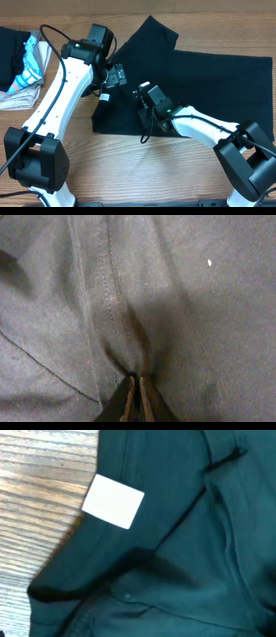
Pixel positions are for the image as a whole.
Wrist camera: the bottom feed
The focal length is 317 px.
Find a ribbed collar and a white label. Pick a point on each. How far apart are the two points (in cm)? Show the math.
Ribbed collar: pixel (223, 434), depth ≈ 21.3 cm
White label: pixel (113, 502), depth ≈ 21.6 cm
Gap across the image ≈ 8.7 cm
Depth gap = 21.6 - 21.3 = 0.3 cm
Total distance = √(gap across the image² + depth gap²) = √(8.7² + 0.3²) = 8.7 cm
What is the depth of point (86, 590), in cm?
23.2
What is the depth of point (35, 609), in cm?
22.8
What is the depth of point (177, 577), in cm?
23.4
